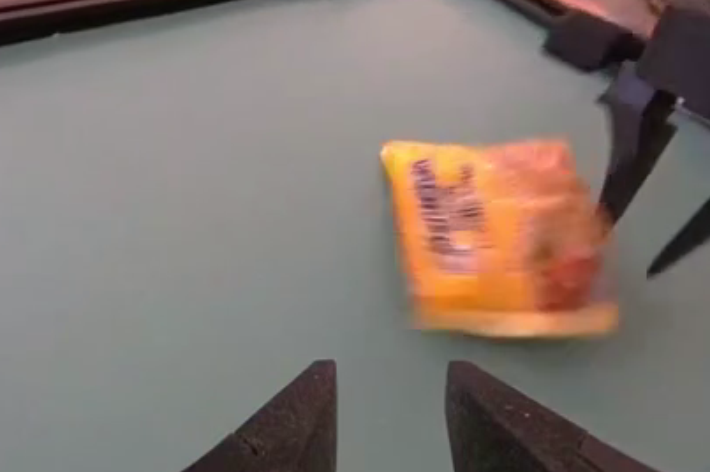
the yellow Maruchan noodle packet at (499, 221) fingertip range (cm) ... 20.4
